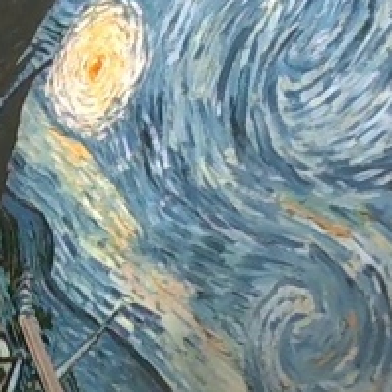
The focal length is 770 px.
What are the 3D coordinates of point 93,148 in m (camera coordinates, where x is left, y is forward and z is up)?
(0.016, 0.121, 0.007)

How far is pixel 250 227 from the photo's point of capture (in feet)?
0.325

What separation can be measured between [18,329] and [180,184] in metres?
0.039

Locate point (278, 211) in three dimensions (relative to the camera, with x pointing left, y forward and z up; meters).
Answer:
(-0.010, 0.097, -0.002)

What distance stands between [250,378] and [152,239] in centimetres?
2.6

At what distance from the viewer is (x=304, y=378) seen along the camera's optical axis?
0.089 m

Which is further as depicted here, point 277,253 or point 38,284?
point 38,284

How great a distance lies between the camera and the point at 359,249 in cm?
8.9

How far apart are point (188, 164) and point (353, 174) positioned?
2.5cm

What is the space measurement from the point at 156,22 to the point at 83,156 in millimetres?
24

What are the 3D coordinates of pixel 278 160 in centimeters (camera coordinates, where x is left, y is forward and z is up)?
(-1.0, 9.8, 0.4)

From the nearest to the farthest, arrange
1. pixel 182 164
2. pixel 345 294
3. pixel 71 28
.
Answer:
1. pixel 345 294
2. pixel 182 164
3. pixel 71 28

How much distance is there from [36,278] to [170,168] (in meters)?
0.032

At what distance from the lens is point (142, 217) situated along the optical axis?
11.1 centimetres

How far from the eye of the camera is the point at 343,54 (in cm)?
9.6

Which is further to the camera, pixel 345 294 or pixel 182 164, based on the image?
pixel 182 164

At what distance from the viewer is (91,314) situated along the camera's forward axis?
0.114 meters

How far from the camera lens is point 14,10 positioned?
14.3 cm

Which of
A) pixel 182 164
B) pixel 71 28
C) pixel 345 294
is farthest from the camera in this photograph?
pixel 71 28

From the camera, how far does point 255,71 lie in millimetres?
104

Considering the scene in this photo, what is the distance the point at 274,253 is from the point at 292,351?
0.040 ft

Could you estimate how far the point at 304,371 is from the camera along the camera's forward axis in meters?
0.089
